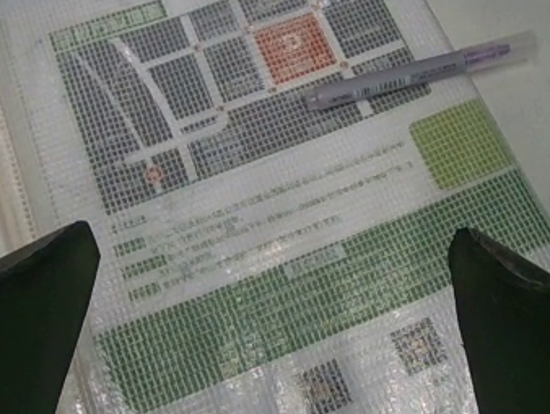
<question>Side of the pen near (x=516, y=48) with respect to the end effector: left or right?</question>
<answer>Right.</answer>
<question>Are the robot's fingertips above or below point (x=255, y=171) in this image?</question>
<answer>The robot's fingertips appear below point (x=255, y=171) in the image.</answer>
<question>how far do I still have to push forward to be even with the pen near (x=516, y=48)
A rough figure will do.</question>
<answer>Roughly 17 cm ahead of the tips.</answer>
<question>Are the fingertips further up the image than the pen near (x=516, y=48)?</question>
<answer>No.</answer>
